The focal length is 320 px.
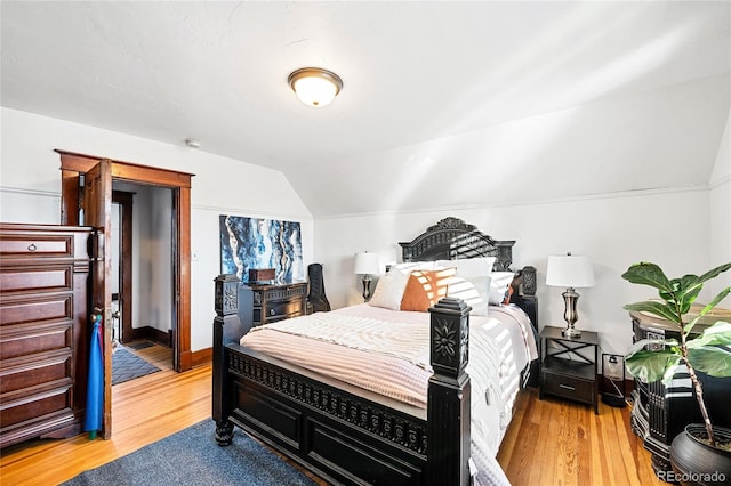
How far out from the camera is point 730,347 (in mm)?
1756

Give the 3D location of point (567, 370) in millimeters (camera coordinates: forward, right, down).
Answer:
(2699, 1718, 1086)

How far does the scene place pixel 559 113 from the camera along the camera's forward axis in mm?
2527

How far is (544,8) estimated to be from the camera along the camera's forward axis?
4.70 ft

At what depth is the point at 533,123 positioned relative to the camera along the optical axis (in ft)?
8.77

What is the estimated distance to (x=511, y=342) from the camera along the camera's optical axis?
229cm

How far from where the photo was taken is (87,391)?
2.22 metres

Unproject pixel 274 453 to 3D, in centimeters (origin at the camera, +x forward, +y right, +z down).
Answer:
(200, -57, 133)

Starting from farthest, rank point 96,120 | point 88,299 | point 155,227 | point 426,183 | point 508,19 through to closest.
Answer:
point 155,227, point 426,183, point 96,120, point 88,299, point 508,19

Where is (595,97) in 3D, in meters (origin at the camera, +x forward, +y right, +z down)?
(2.29, 1.67, -1.05)

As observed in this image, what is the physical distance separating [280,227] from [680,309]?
4.16 m

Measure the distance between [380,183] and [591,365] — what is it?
9.24 feet

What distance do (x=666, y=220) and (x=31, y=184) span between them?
529 cm

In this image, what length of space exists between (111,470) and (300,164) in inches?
133

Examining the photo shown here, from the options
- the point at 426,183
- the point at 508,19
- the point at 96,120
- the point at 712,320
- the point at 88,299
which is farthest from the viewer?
the point at 426,183

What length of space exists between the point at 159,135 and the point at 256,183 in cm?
129

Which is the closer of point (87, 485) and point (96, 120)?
point (87, 485)

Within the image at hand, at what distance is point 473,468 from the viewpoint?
1197mm

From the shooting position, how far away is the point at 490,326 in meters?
2.24

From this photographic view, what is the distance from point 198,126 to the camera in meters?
2.88

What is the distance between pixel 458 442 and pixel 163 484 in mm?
1709

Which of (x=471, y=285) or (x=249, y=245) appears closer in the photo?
(x=471, y=285)

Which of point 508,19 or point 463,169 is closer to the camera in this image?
point 508,19
